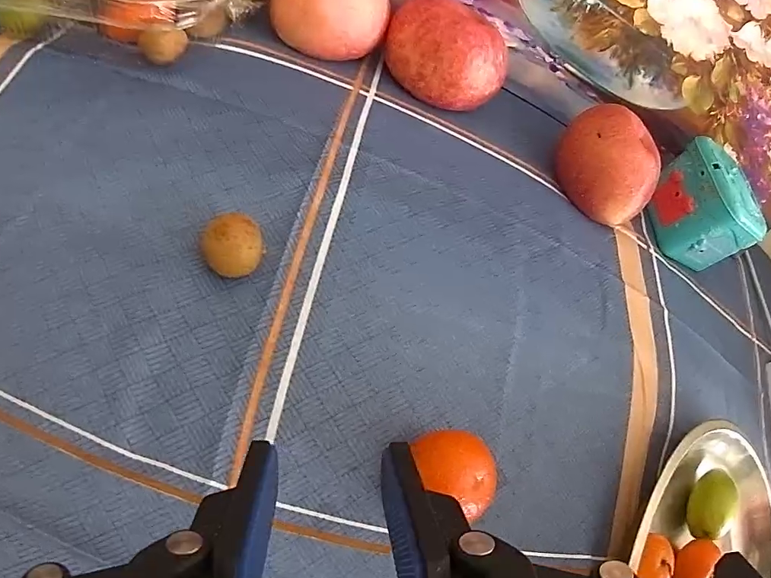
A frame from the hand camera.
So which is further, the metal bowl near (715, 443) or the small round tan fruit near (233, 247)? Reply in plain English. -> Of the metal bowl near (715, 443) and the small round tan fruit near (233, 247), the more remote from the camera is the metal bowl.
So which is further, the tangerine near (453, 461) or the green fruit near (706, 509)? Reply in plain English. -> Of the tangerine near (453, 461) and the green fruit near (706, 509), the more remote from the camera is the green fruit.
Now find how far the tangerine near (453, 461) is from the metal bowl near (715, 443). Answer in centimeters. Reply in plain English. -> As the crow flies, the metal bowl near (715, 443) to the tangerine near (453, 461) is 21.9 centimeters.
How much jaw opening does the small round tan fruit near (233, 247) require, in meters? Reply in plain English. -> The small round tan fruit near (233, 247) is roughly 0.024 meters across.
